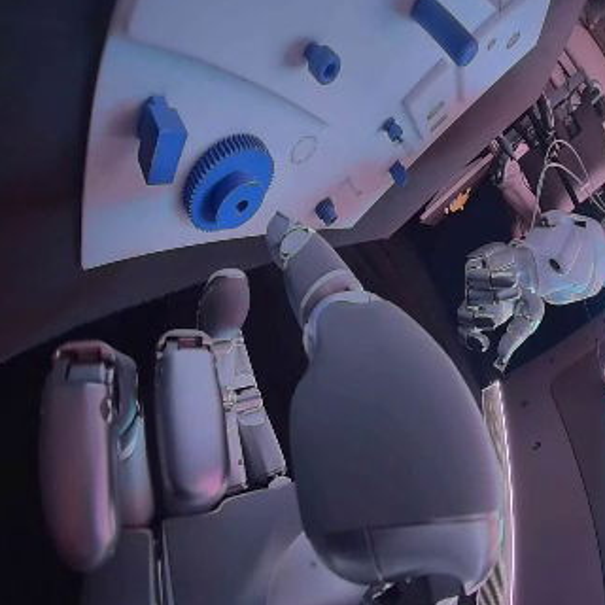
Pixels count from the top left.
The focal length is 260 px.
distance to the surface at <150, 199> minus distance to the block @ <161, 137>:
1.9 in
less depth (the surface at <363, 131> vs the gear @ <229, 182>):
the gear @ <229, 182>
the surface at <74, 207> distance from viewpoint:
3.7 in
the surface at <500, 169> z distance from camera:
47.3 in
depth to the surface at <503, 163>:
44.9 in
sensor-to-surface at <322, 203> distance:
10.7 in
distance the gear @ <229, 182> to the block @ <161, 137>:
2.3 in
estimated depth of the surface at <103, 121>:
3.0 in
